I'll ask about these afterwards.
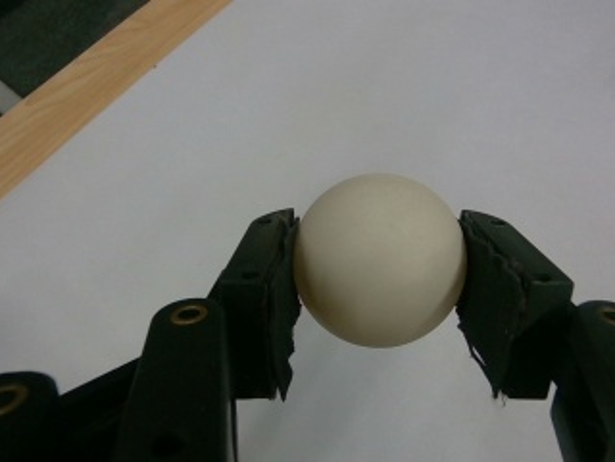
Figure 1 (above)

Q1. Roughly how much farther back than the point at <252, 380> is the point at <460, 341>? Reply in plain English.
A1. By about 14.0 centimetres.

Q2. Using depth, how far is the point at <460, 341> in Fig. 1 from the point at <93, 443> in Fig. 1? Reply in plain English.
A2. Around 19.5 centimetres, point to point.

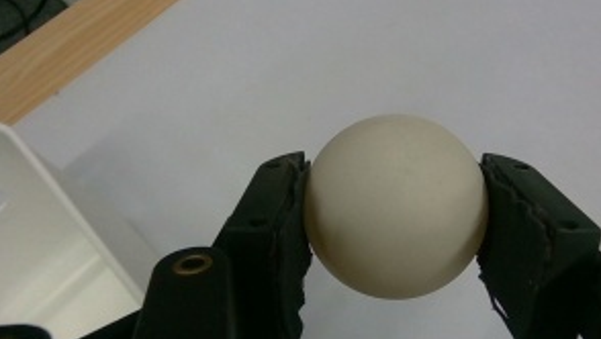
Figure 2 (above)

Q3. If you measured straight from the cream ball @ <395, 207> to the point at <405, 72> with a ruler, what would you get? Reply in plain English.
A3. They're about 21.8 centimetres apart.

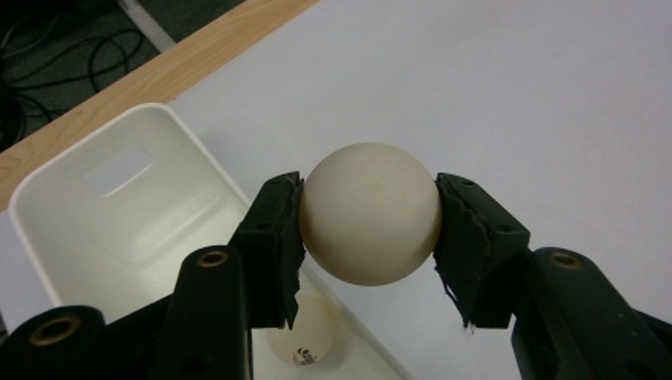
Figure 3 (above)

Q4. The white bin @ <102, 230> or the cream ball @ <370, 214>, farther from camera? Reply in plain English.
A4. The white bin is farther.

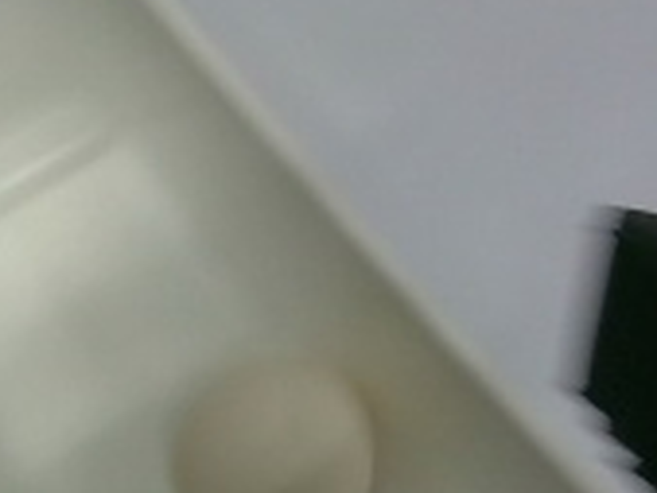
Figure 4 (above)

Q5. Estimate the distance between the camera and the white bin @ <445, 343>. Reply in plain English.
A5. Looks like 15.6 centimetres.

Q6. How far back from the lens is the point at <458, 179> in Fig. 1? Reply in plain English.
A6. Around 26.3 centimetres.

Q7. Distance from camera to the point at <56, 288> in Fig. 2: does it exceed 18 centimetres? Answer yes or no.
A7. yes

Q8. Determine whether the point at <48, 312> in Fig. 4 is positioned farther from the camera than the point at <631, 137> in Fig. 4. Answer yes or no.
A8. no

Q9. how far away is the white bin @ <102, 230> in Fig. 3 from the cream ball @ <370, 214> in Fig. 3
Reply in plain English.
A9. Somewhere around 22.7 centimetres.

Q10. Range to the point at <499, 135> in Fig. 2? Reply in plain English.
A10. Maybe 25.0 centimetres.

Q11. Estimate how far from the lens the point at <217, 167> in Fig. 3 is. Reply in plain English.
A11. 18.0 centimetres from the camera.

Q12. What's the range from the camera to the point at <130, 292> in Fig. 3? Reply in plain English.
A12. Maybe 23.6 centimetres.

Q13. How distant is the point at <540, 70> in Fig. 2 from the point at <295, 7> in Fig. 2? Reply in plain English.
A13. Around 17.4 centimetres.

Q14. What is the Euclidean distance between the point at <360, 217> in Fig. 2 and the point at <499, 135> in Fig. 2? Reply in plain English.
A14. Around 19.9 centimetres, point to point.

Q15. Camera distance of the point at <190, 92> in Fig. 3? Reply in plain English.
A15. The depth is 33.5 centimetres.

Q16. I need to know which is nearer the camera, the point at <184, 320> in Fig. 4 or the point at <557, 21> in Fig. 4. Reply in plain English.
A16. The point at <184, 320> in Fig. 4 is in front.

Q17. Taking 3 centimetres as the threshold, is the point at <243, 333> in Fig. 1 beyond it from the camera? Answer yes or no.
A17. yes

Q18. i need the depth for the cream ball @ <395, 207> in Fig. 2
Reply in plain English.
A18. It's roughly 8.2 centimetres from the lens.

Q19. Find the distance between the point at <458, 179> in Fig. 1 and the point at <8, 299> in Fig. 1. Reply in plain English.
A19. I'd say 29.1 centimetres.

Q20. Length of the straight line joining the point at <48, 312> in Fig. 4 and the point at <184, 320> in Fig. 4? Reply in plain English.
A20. That's roughly 4.2 centimetres.

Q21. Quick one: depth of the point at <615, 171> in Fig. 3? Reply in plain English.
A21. About 25.8 centimetres from the camera.

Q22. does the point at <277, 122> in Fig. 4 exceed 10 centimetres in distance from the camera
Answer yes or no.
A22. yes

